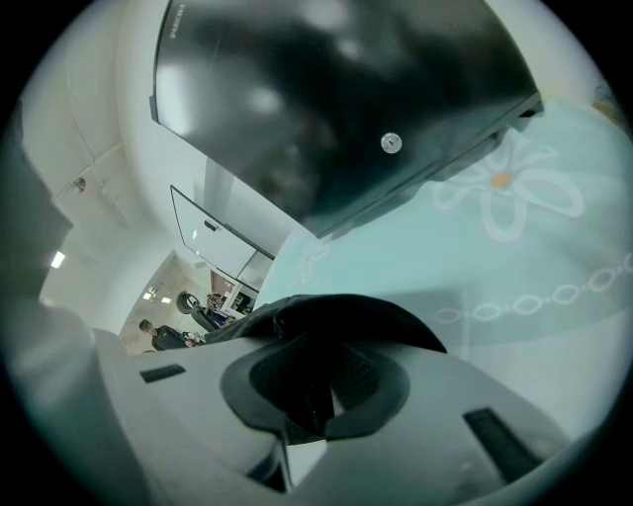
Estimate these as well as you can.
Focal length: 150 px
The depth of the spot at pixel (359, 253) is 8.3 inches.
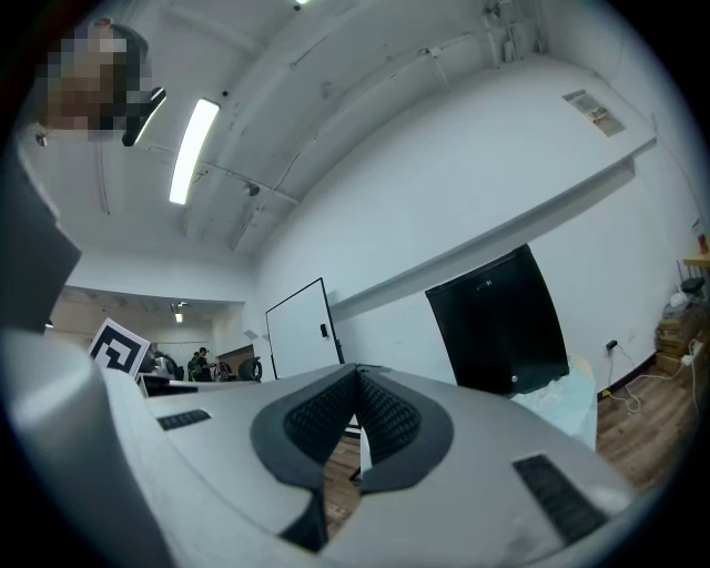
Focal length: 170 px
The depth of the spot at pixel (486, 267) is 18.9 inches.
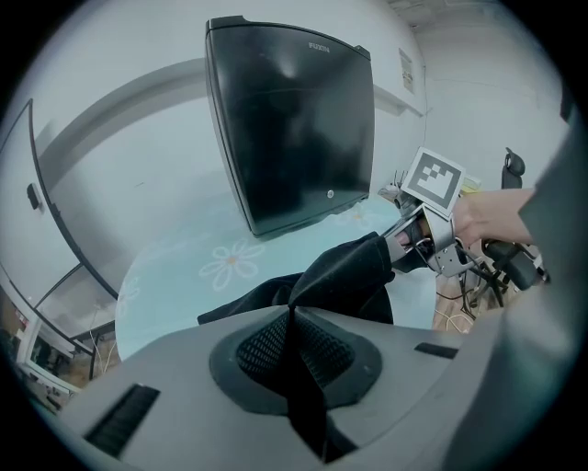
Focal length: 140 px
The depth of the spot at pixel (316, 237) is 13.1 inches.
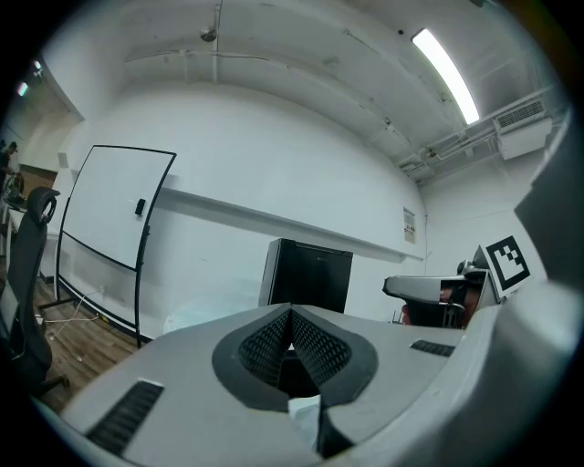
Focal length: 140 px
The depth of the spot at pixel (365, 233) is 56.2 inches.
